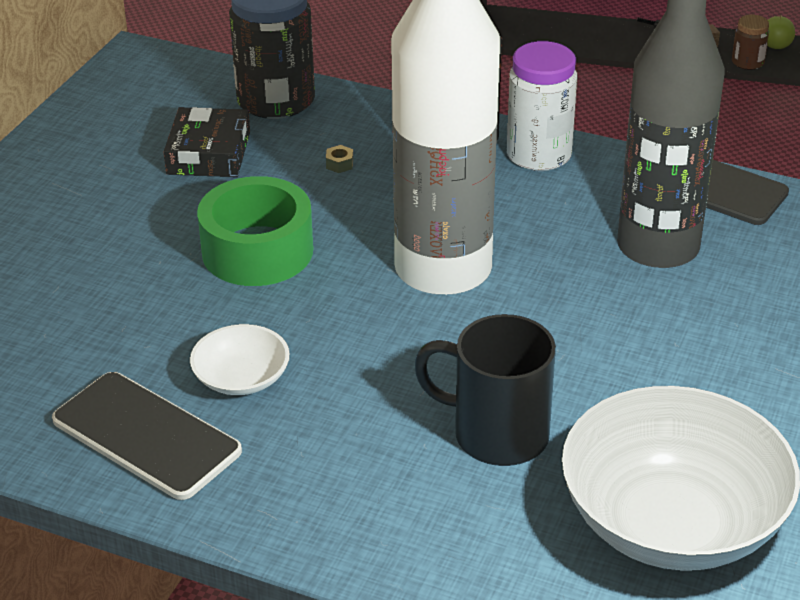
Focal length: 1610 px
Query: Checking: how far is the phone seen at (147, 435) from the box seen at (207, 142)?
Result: 0.39 m.
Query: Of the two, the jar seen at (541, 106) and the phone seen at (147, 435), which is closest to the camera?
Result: The phone.
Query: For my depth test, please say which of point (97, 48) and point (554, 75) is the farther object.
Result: Point (97, 48).
